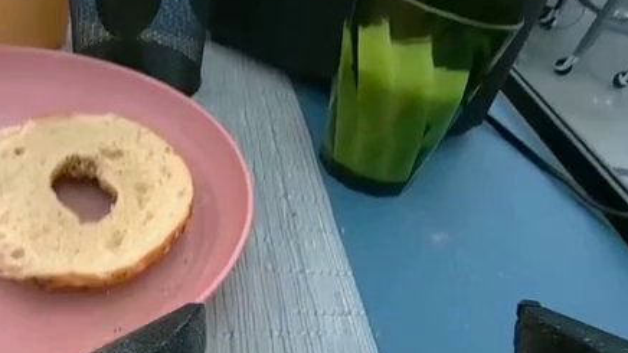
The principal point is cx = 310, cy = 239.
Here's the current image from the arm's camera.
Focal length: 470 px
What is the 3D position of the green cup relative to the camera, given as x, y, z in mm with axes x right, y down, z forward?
[56, -99, 217]
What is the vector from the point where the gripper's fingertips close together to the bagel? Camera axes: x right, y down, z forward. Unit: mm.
[-106, -14, 65]
